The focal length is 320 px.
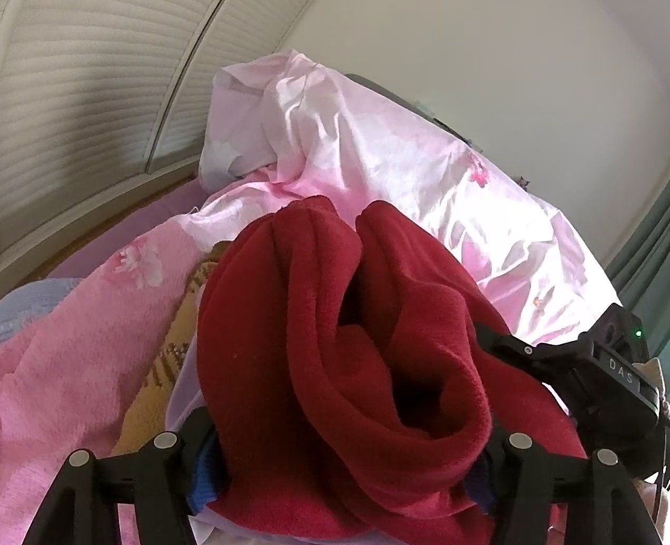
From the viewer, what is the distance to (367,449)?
6.4 centimetres

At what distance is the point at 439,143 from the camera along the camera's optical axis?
0.511 metres

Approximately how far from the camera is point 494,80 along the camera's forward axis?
1702mm

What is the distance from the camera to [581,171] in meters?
1.856

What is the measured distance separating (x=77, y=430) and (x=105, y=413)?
0.079ft

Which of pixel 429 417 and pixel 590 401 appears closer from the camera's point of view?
pixel 429 417

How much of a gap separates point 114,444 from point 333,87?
51.4 centimetres

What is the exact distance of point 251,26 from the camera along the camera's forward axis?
1.224m

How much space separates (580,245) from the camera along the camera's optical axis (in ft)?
1.960

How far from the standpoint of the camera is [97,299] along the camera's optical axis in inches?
7.82

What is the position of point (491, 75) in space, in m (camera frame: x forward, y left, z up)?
(1.690, -1.027, 1.339)

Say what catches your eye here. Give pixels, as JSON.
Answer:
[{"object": "pink floral bedding", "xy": [56, 358]}, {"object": "bunched red fleece garment", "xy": [340, 358]}]

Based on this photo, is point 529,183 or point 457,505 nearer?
point 457,505

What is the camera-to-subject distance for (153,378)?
19.5 centimetres

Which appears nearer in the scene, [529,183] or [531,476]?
[531,476]

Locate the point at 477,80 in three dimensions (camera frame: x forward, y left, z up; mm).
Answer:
(1724, -924, 1288)

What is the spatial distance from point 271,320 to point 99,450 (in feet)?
0.545

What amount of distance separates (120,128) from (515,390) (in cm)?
131.0
